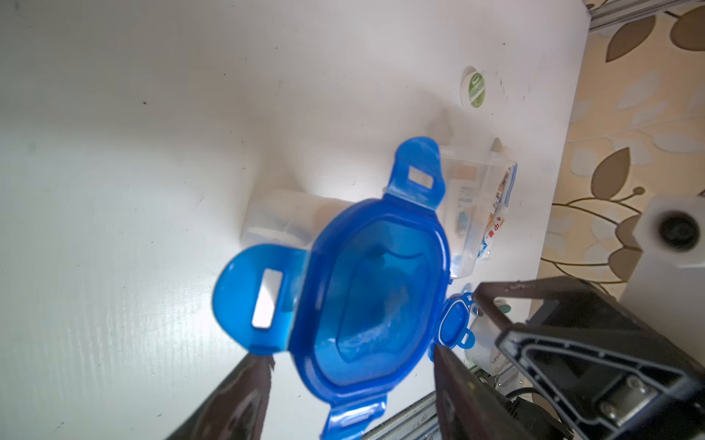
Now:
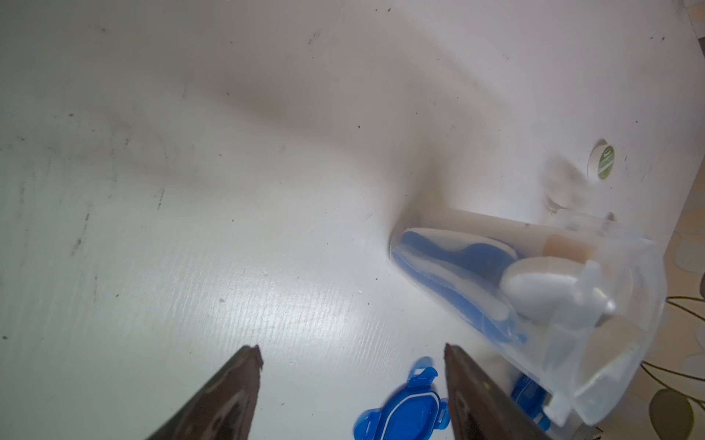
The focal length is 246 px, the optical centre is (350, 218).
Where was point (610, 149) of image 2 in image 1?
[478, 76]
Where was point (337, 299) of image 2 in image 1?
[191, 295]
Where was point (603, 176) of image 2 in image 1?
[476, 104]
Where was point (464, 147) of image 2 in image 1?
[302, 103]
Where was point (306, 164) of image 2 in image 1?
[81, 162]
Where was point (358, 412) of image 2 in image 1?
hidden
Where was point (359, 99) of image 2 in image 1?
[131, 71]
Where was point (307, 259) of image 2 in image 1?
[131, 265]
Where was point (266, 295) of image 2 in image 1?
[86, 317]
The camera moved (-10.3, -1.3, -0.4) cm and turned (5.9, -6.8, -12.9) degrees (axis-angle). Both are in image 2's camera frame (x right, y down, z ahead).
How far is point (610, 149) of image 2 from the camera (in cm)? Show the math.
In image 1: (478, 76)
Lens distortion: small, but non-square pixels can throw off triangulation
Depth by eye ≈ 32.3 cm
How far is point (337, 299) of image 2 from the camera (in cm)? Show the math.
In image 1: (191, 295)
Lens distortion: small
Without the rotation = (191, 295) rotated by (-5.9, 6.8, 12.9) degrees = (211, 284)
Shift in x = 211 - 337 = -126 px
Pixels from centre = 211 - 350 = -139 px
Depth = (focal length · move right - pixels from centre · move ahead) / shift = (246 · (-10.3) - (-139) · (-0.4)) / (-126) = (-2533.8 - 55.6) / (-126) = -2589.4 / (-126) = 20.6 cm
